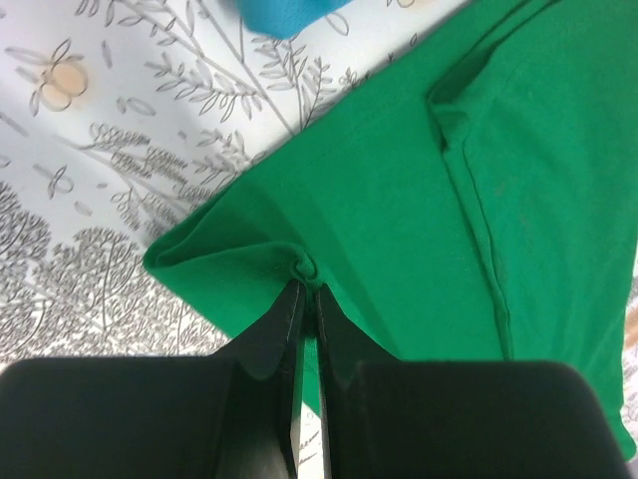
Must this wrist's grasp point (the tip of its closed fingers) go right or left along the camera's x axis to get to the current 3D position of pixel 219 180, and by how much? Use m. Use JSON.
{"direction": "left", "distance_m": 0.035}

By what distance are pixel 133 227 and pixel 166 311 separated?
4.6 centimetres

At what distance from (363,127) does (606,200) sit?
0.625 ft

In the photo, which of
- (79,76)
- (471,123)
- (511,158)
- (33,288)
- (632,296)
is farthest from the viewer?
(632,296)

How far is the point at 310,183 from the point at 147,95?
0.07 m

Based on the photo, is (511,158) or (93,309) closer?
(93,309)

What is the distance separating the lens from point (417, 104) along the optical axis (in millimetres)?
167

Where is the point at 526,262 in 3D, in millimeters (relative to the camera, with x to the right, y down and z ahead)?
(139, 13, 250)

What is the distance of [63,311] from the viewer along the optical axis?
0.16m

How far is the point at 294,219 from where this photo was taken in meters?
0.17

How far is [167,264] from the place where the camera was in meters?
0.16

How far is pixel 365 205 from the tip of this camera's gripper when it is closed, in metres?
0.06

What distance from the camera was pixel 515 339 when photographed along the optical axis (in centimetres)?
29.0

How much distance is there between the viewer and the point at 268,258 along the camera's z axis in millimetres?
173

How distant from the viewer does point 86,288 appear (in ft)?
0.53

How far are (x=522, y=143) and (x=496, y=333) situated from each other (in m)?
0.14

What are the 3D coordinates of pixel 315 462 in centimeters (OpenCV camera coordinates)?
(0.3, 16.8, 29.8)

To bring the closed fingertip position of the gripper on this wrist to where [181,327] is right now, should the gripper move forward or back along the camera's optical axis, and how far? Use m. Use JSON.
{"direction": "forward", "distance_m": 0.039}

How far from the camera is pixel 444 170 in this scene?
189mm

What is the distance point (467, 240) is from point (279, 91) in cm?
13.6

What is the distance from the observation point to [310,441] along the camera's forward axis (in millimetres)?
280

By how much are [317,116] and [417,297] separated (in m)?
0.13

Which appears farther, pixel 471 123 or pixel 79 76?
pixel 471 123

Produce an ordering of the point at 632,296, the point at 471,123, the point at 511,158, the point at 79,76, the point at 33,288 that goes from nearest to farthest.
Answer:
the point at 79,76
the point at 33,288
the point at 471,123
the point at 511,158
the point at 632,296

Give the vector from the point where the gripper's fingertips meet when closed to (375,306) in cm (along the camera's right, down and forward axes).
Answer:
(3.8, 1.8, 7.2)

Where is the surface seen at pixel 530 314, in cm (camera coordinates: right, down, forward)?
(16.0, 5.2, 28.2)

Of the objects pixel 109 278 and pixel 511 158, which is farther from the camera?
pixel 511 158
